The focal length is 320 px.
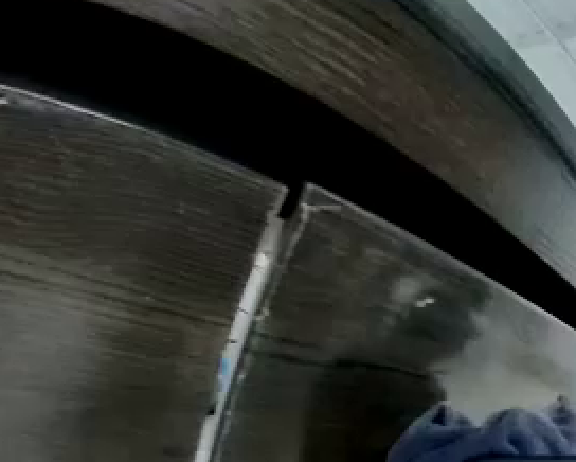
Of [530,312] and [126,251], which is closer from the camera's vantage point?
[126,251]

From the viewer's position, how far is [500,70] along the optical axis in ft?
0.379

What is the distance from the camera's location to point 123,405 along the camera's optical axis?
0.414 ft

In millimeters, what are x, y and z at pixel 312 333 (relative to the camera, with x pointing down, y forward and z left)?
(43, 135, -9)

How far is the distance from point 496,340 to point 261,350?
5.36 inches

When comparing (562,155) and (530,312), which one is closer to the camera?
(562,155)

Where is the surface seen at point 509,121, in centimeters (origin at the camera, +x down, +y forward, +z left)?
(-5.4, 12.2, -9.0)

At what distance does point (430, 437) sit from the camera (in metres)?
0.127

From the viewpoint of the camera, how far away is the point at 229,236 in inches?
4.77

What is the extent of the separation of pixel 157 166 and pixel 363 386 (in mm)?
129

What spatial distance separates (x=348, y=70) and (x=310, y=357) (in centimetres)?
11.3

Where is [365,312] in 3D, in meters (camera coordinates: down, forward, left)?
(0.035, 0.137, -0.033)

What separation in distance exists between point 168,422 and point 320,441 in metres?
0.079

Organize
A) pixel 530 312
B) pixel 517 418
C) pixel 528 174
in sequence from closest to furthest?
pixel 517 418 < pixel 528 174 < pixel 530 312

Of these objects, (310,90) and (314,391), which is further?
(314,391)

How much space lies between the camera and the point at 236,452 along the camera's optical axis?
0.142 metres

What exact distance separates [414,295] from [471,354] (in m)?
0.063

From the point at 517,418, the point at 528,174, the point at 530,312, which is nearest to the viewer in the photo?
the point at 517,418

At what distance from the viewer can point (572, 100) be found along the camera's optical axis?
2.623 meters

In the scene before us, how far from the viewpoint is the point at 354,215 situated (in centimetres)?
12.7

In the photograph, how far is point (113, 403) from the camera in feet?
0.411

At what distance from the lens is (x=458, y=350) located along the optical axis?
15.1 cm

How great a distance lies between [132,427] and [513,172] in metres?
0.207
